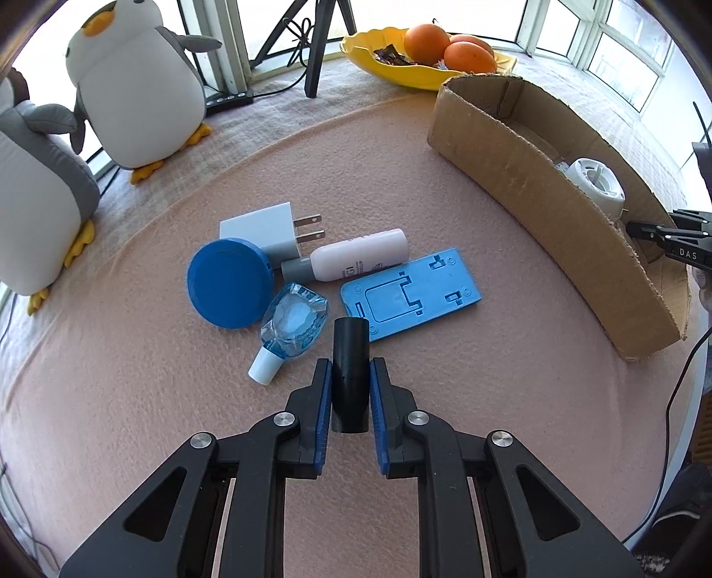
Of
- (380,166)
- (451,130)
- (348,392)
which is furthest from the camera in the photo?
(380,166)

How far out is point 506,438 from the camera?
6.4 cm

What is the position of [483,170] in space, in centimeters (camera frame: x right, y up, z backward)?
(9.8, 9.2, -17.0)

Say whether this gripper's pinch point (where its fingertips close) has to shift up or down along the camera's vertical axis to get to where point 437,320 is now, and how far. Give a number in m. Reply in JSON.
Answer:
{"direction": "up", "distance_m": 0.021}

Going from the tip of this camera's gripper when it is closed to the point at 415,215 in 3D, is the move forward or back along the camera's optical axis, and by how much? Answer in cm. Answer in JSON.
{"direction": "forward", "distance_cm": 4.7}

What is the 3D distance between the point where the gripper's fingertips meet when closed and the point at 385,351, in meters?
0.023

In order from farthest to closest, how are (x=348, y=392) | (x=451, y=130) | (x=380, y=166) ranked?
(x=380, y=166) > (x=451, y=130) > (x=348, y=392)

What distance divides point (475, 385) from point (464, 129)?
0.554 ft

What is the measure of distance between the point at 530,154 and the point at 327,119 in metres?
0.190

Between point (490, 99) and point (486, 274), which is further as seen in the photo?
point (490, 99)

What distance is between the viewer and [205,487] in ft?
0.160

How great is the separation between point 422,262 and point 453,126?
0.361 ft

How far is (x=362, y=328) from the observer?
123 mm

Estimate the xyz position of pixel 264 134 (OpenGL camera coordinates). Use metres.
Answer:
(-0.084, 0.156, -0.222)

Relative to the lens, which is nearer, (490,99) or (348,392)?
(348,392)

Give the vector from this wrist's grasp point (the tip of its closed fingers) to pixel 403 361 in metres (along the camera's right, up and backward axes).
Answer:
(0.028, 0.000, -0.010)

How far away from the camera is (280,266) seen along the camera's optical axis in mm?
152

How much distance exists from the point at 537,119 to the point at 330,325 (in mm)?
317

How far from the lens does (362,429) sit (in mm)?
112

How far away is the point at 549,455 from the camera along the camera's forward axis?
113mm

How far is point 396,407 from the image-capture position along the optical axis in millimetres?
88

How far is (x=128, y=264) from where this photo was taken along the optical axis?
166mm

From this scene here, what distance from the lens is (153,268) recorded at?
164mm

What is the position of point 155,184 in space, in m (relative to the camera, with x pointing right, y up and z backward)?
(-0.192, 0.109, -0.202)

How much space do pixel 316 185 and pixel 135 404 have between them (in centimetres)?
20.0

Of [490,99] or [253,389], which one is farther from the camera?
[490,99]

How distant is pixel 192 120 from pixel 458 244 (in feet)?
0.903
